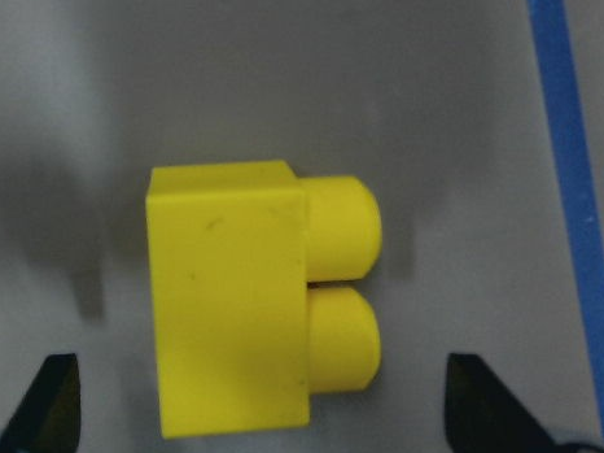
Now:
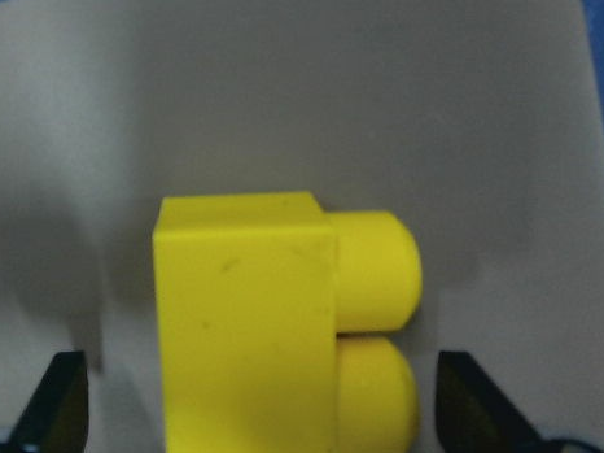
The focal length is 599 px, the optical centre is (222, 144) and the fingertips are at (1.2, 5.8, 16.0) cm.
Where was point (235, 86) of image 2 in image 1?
[216, 65]
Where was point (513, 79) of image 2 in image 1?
[463, 58]
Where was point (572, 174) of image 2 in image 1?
[516, 141]
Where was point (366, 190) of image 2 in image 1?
[333, 156]
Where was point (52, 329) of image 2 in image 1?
[55, 285]
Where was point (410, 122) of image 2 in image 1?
[372, 96]
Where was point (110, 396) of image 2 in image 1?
[109, 343]
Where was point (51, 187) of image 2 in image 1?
[50, 158]
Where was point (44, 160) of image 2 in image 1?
[44, 134]
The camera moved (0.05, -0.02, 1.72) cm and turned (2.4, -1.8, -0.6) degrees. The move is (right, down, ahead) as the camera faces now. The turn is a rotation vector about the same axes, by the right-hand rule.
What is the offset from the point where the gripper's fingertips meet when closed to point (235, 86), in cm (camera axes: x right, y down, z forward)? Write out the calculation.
In image 1: (216, 65)
Lens distortion: small
With the camera's turn undone = (216, 65) rotated by (-2.4, 1.8, 0.6) degrees = (235, 90)
Disparity in y = 90 - 86 = 4 px, too small to triangulate
Estimated depth ≈ 14.9 cm
Right of the camera = (x - centre x) · depth / focal length = (235 - 222) · 14.9 / 599 = 0.3 cm
Down from the camera = (y - centre y) · depth / focal length = (86 - 144) · 14.9 / 599 = -1.4 cm
From the fingertips = (right, down, depth) - fingertips = (0.3, -1.4, 14.9) - (1.2, 5.8, 16.0) = (-0.9, -7.2, -1.1) cm
Between the fingers? no
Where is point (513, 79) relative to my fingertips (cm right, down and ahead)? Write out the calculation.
In image 1: (463, 58)
Lens distortion: small
With the camera's turn undone = (463, 58) rotated by (-2.4, 1.8, 0.6) degrees = (485, 85)
Disparity in x = 485 - 513 = -28 px
Pixels from centre = 485 - 222 = 263 px
Depth = (focal length · move right - pixels from centre · move ahead) / disparity = (599 · 0.05 - 263 · 1.72) / (-28) = (29.95 - 452.36) / (-28) = -422.41 / (-28) = 15.1 cm
Right of the camera = (x - centre x) · depth / focal length = (513 - 222) · 15.1 / 599 = 7.3 cm
Down from the camera = (y - centre y) · depth / focal length = (79 - 144) · 15.1 / 599 = -1.6 cm
From the fingertips = (right, down, depth) - fingertips = (7.3, -1.6, 15.1) - (1.2, 5.8, 16.0) = (6.1, -7.4, -0.9) cm
Between the fingers? no
